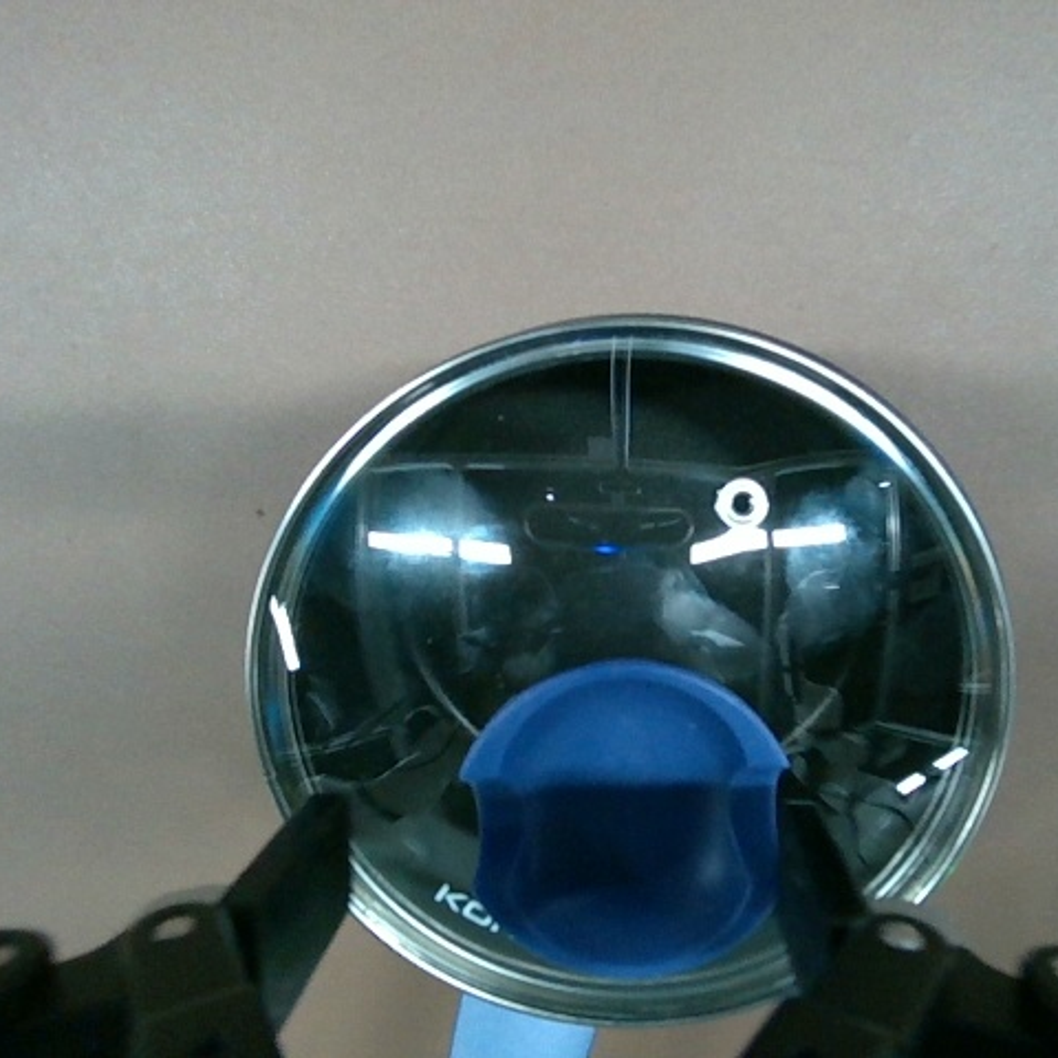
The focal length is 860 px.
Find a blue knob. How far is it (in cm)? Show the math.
Pixel: (622, 827)
Edge pixels: (479, 818), (776, 818)
Size in pixels = 776 - 479 = 297 px
Physical size ≈ 5.1 cm
Depth = focal length * physical size / size in pixels = 860 * 5.1 / 297 = 14.8 cm
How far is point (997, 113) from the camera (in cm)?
23.9
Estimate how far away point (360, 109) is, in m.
0.24
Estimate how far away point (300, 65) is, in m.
0.24
